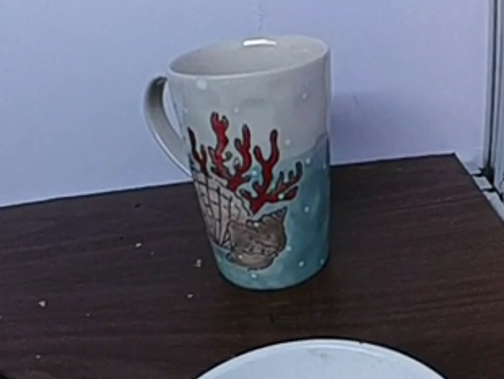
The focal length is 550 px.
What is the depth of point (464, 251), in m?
0.358
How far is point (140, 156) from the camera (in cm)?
47.5
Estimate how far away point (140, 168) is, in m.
0.480
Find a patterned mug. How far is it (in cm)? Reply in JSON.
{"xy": [249, 98], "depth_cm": 26.8}
